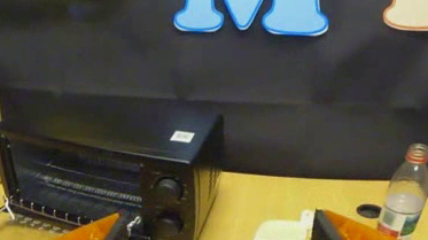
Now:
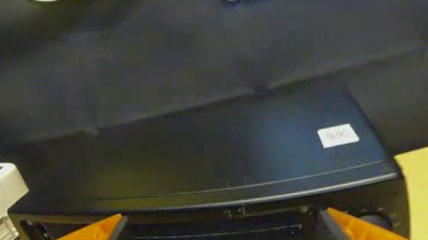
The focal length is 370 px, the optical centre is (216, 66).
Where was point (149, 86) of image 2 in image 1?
[106, 74]
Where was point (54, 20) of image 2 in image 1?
[56, 5]
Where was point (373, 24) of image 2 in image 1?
[273, 74]
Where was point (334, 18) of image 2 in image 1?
[246, 63]
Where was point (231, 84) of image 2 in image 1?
[160, 88]
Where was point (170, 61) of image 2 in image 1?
[125, 60]
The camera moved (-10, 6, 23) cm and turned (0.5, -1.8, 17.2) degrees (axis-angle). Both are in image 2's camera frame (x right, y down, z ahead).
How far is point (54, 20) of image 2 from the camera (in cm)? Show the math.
Match in image 1: (56, 5)
Lens distortion: too large to triangulate
Depth ≈ 64.3 cm
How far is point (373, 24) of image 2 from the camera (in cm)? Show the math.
Match in image 1: (273, 74)
Lens distortion: too large to triangulate
Depth ≈ 54.5 cm
